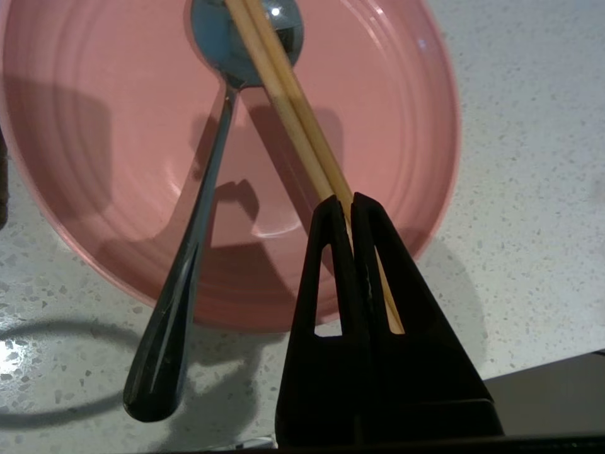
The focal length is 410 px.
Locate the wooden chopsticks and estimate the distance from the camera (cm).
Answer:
[287,107], 16.6 cm

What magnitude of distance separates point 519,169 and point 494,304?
0.099 metres

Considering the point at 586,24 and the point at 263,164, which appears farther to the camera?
the point at 586,24

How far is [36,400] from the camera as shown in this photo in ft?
0.559

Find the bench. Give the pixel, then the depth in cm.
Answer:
(546, 221), 29.4 cm

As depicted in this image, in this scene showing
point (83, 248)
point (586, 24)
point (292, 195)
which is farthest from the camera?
point (586, 24)

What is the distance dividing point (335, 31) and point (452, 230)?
13.9 cm

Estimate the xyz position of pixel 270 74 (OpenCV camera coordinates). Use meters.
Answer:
(-0.013, -0.061, 0.166)

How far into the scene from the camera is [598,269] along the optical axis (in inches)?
12.31

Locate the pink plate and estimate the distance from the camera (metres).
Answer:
(104,157), 0.175 metres

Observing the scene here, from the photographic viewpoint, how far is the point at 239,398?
19.9 cm

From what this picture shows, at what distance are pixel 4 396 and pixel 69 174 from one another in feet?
0.305

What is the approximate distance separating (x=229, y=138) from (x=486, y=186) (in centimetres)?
17.7

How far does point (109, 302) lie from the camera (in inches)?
7.19

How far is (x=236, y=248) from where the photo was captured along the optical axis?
0.629ft

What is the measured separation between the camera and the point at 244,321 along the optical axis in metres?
0.170

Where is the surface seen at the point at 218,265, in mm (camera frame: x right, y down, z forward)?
(-38, 17, 187)

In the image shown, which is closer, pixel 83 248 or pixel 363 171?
pixel 83 248

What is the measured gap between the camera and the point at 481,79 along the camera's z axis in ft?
0.910

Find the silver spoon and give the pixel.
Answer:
(211, 164)

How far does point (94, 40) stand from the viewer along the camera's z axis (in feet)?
0.586
